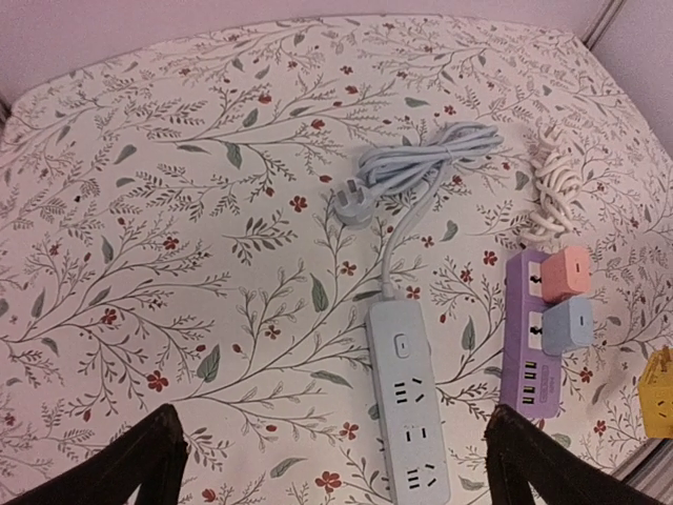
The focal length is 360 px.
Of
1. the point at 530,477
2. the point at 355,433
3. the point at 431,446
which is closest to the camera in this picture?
the point at 530,477

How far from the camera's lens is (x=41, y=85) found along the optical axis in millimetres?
388

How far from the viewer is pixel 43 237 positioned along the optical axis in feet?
0.983

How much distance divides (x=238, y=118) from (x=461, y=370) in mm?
348

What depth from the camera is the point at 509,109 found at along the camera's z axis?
1.427 feet

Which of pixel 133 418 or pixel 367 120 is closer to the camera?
pixel 133 418

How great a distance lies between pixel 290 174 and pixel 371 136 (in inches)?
4.06

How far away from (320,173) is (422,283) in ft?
0.486

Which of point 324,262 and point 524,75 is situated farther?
point 524,75

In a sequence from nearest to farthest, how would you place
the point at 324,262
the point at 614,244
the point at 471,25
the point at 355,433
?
the point at 355,433 < the point at 324,262 < the point at 614,244 < the point at 471,25

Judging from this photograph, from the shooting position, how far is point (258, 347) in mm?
285

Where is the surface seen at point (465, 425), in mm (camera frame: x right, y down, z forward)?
(115, 155, 272)

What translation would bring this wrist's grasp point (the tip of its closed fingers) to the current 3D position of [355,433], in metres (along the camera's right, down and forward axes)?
(0.018, 0.099, 0.171)

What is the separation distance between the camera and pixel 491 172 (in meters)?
0.384

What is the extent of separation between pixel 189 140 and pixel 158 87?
0.371 feet

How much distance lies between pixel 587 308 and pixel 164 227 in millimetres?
388

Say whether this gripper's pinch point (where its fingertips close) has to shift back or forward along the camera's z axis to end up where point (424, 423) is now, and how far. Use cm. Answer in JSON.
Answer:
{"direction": "forward", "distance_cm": 15.3}

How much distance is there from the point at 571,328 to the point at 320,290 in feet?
0.708

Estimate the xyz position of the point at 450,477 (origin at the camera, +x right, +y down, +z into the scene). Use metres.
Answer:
(0.100, 0.197, 0.253)

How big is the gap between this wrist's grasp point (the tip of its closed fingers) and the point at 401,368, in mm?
182

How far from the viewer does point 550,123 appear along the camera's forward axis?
438 millimetres

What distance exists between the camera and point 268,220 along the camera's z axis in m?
0.332

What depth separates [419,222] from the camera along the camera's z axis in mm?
346

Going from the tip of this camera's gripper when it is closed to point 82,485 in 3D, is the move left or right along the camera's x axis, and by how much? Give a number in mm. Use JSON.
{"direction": "left", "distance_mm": 51}

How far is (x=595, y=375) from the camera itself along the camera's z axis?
11.68 inches

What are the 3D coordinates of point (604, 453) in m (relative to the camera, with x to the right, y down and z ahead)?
(0.288, 0.220, 0.262)

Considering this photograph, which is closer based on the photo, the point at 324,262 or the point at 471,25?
the point at 324,262
